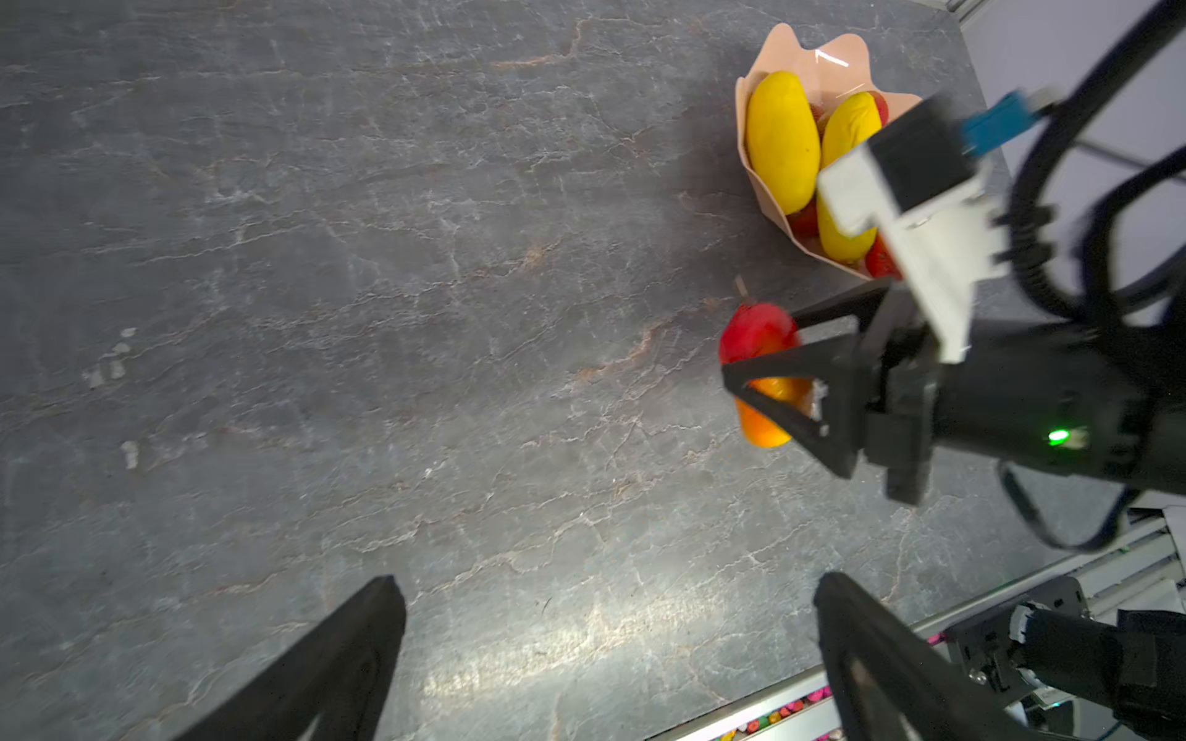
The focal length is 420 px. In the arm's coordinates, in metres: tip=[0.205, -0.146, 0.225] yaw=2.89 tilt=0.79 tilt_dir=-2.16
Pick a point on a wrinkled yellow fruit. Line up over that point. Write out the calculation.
Wrinkled yellow fruit: at (780, 121)
Going straight down, the gripper lands at: (497, 526)
Gap right in the picture ≈ 0.210 m
Gap up in the picture ≈ 0.304 m
Picture right, in the arm's axes = (cos(yaw), sin(yaw)) = (cos(2.89), sin(2.89)) = (-0.969, 0.249)
Picture up, in the arm's axes = (-sin(yaw), cos(yaw)) = (-0.249, -0.969)
Move = gap right · picture right + gap up · picture up = 0.210 · (-0.969, 0.249) + 0.304 · (-0.249, -0.969) = (-0.279, -0.242) m
Target = tip + move = (0.205, -0.146) + (-0.279, -0.242) = (-0.074, -0.388) m
Length of the move = √((-0.279)² + (-0.242)²) = 0.369 m
Already lined up (within 0.02 m)? 0.369 ≥ 0.02, so no
